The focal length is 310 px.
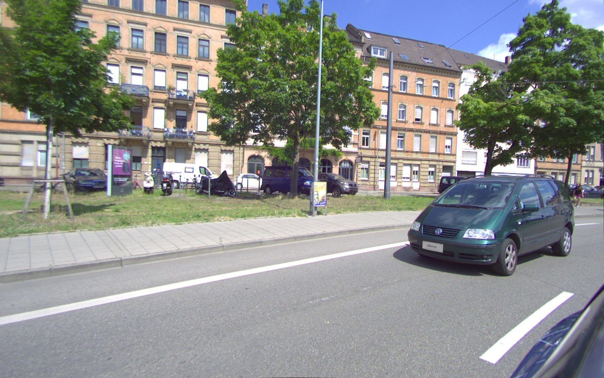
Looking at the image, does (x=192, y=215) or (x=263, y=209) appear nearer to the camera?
(x=192, y=215)

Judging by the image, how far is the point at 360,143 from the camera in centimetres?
3568

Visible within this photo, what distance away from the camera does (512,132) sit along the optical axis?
20.8 metres

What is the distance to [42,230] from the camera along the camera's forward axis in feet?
24.1

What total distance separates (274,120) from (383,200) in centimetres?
760

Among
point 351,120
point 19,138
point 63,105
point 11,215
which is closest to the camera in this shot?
point 63,105

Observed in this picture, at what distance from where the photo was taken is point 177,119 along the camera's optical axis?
114ft

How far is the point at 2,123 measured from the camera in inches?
1031

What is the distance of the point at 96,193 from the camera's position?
15564mm

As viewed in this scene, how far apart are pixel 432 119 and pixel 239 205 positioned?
32.5 meters

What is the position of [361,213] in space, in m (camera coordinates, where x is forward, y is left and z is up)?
(12.88, -2.62, -1.09)

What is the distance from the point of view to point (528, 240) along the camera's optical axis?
5.77 metres

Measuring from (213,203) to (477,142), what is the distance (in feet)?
57.1

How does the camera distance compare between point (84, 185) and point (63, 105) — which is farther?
point (84, 185)

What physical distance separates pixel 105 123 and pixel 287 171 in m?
10.6

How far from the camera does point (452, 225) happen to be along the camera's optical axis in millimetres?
5603

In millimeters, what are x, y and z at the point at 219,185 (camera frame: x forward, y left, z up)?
(16846, 4248, 24)

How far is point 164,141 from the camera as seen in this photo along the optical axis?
97.6ft

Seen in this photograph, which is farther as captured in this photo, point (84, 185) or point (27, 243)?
point (84, 185)

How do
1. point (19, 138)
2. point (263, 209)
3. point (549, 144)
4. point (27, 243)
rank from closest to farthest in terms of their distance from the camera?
point (27, 243) < point (263, 209) < point (549, 144) < point (19, 138)

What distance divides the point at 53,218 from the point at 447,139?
40.5 meters

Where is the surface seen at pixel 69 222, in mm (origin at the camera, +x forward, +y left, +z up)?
(7775, 5674, -878)

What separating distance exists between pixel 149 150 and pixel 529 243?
30.2 meters
